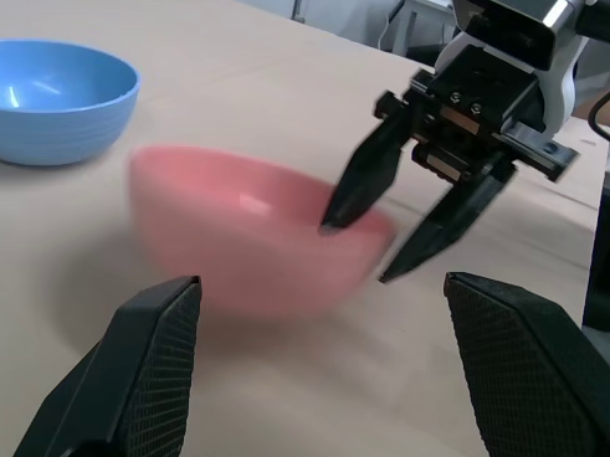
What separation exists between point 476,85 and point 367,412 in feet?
0.489

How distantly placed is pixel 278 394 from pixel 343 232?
8.0 centimetres

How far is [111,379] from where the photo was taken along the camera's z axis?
2.43 inches

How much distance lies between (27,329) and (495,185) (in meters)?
0.218

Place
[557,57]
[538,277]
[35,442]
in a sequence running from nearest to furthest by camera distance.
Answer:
1. [35,442]
2. [557,57]
3. [538,277]

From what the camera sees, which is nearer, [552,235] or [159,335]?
[159,335]

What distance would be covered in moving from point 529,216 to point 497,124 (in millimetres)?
256

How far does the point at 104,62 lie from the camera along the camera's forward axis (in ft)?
1.232

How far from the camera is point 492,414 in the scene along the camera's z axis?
0.083m

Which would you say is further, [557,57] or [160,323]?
[557,57]

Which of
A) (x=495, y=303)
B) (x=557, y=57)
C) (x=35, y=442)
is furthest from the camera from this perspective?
(x=557, y=57)

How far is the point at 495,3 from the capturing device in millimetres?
173

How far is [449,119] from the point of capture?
21.5cm

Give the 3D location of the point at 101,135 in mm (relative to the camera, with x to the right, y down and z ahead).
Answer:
(-138, -63, 326)

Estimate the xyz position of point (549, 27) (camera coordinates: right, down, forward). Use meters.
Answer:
(0.080, -0.066, 0.165)

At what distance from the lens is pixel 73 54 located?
0.380 meters

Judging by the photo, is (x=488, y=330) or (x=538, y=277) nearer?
(x=488, y=330)

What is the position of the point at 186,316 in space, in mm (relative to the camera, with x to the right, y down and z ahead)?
(-22, 16, 89)

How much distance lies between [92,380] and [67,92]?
0.378 meters

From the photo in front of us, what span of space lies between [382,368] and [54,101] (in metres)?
0.317

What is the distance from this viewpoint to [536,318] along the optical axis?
0.243ft

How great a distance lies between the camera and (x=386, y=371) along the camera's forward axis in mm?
242

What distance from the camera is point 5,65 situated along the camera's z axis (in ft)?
1.174
